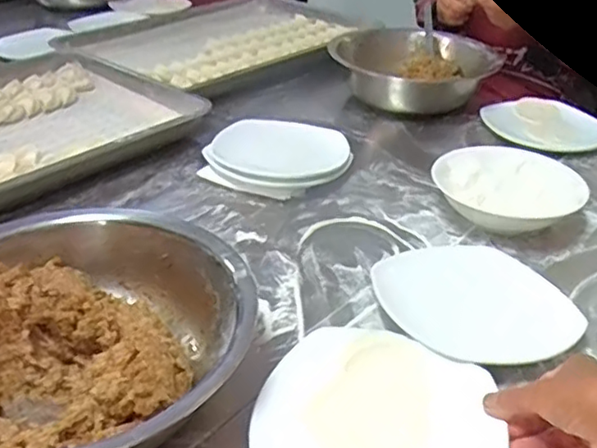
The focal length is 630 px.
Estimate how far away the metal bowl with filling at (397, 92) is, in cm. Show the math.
Opposite edges: (332, 58), (504, 58)
Physical size ~ 30.7 cm
Size in the image = 504 - 332 = 172 px
Distance from the camera = focal length * physical size / size in the image = 630 * 30.7 / 172 = 112.4 cm
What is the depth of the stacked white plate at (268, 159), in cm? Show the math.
Opposite edges: (202, 151), (348, 168)
Physical size ~ 20.1 cm
Size in the image = sqrt((348 - 202)**2 + (168 - 151)**2) = 147 px
Distance from the camera = focal length * physical size / size in the image = 630 * 20.1 / 147 = 86.1 cm
